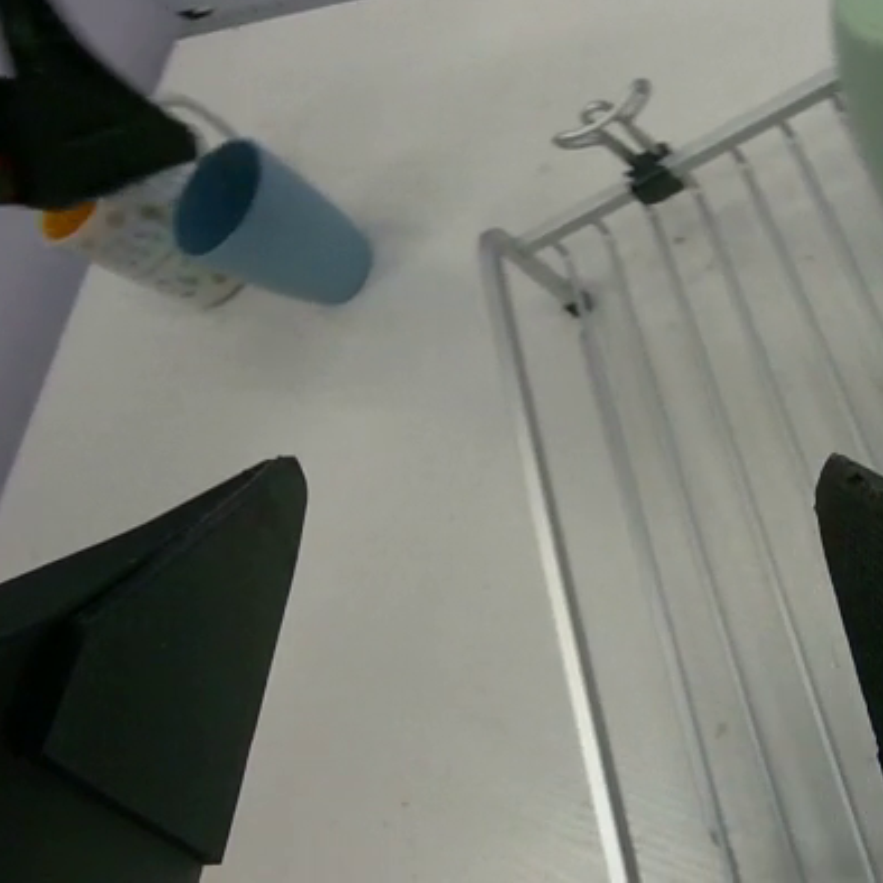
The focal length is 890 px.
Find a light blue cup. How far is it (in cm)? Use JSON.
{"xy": [254, 220], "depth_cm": 48.2}
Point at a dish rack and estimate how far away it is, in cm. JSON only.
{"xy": [740, 339], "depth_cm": 41.9}
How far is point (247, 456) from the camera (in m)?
0.573
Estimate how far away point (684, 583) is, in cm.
39.5
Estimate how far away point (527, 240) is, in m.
0.414
